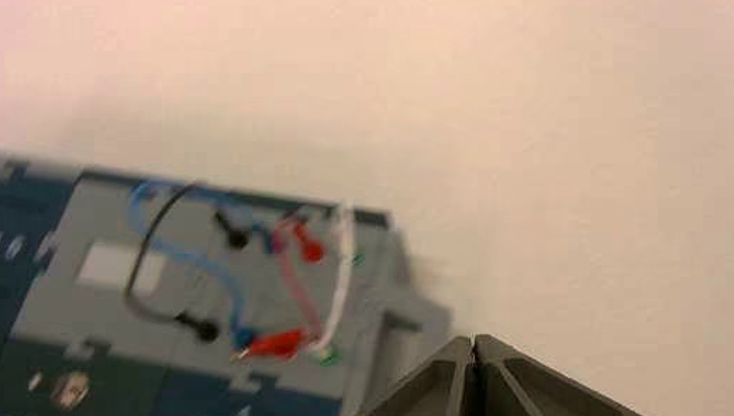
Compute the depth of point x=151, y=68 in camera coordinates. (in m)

Point x=151, y=68 lies at roughly 0.549 m from the camera.

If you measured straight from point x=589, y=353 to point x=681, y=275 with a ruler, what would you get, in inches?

Point x=589, y=353 and point x=681, y=275 are 3.4 in apart.

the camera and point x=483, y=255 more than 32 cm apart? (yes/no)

yes

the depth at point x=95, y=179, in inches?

In camera coordinates, point x=95, y=179 has a depth of 15.7 in.

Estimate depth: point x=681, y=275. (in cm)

From the viewpoint of this photo, point x=681, y=275 is 38.9 cm away.

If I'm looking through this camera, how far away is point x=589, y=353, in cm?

From the lens, point x=589, y=353 is about 37.9 cm away.

